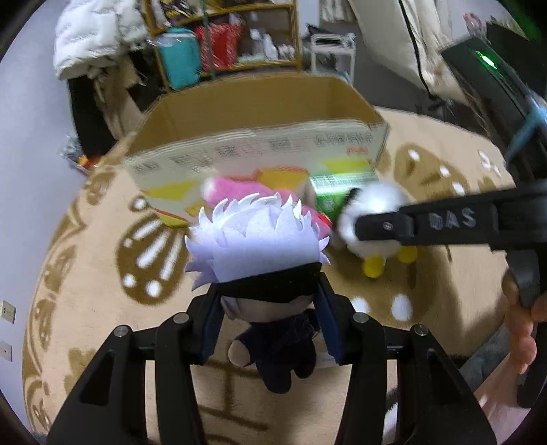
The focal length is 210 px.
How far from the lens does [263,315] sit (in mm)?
96

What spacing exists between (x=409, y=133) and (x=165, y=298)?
1.689ft

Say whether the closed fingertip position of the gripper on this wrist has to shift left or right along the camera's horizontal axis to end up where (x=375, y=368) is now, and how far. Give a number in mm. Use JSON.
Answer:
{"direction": "right", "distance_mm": 32}

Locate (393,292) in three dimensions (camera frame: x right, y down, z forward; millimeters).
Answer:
(128, 73, 186)

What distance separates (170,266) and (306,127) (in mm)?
199

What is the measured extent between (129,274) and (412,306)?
323 millimetres

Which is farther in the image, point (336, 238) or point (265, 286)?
point (336, 238)

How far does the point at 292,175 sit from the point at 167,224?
0.536 feet

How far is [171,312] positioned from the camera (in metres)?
0.18

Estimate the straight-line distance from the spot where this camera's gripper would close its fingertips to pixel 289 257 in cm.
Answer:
4.0

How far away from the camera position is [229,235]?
9.6 cm

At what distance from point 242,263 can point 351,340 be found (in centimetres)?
5.7

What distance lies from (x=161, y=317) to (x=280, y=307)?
156mm

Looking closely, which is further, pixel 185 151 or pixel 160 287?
pixel 160 287

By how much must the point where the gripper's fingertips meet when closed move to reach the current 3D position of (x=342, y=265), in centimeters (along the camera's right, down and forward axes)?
(7.5, 0.9, 7.7)

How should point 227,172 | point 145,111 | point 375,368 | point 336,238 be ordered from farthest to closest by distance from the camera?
point 145,111
point 336,238
point 227,172
point 375,368

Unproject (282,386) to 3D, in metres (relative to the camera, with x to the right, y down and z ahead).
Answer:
(0.007, 0.089, 0.090)

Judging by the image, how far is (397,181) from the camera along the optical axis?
10.60 inches

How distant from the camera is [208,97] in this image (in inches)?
9.63

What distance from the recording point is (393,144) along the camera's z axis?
0.32m

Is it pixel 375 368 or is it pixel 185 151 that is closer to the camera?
pixel 375 368

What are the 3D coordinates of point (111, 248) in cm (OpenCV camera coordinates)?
(-21.9, 3.4, 22.9)

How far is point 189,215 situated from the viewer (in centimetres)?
23.4

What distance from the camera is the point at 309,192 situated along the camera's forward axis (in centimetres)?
21.1

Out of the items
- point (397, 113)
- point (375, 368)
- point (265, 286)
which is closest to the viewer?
point (375, 368)

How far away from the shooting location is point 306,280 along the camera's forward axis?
9.9 cm

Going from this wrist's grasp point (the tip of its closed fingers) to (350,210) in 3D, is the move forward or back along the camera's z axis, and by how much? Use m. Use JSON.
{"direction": "forward", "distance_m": 0.031}
